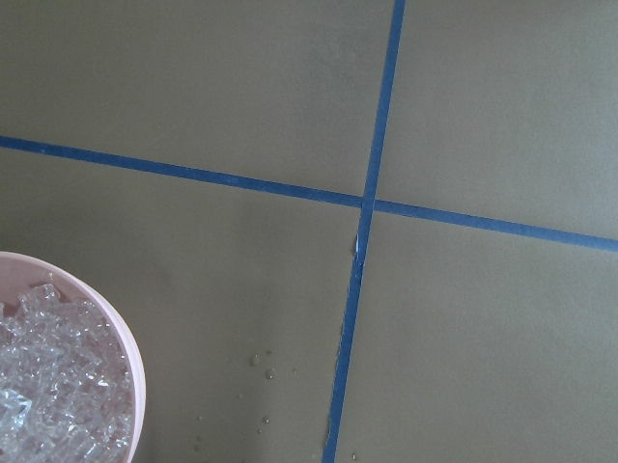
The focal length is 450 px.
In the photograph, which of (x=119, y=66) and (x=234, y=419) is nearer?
(x=234, y=419)

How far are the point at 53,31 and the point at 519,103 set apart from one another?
0.436 m

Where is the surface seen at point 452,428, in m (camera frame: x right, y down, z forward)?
(0.118, 0.165, 0.370)

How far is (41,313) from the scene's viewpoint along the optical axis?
33.4 cm

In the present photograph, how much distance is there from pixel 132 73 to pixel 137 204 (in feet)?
0.401

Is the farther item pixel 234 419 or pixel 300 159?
pixel 300 159

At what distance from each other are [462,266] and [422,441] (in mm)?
150

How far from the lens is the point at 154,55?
409 mm

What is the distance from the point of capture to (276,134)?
15.81 inches

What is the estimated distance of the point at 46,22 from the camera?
1.349 ft

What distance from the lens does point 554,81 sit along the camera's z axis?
41.6cm

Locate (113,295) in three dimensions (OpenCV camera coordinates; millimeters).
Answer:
(-166, 56, 377)

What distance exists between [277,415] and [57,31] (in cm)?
39.7

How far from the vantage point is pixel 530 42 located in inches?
16.58

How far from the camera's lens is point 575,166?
40.5 cm

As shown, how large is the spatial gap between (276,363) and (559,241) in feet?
0.884

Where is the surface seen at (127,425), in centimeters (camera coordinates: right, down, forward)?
(-13.1, 14.1, 31.9)

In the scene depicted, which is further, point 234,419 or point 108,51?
point 108,51

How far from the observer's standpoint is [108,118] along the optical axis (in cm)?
40.0

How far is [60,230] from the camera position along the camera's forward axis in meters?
0.384

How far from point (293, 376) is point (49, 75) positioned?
345 millimetres
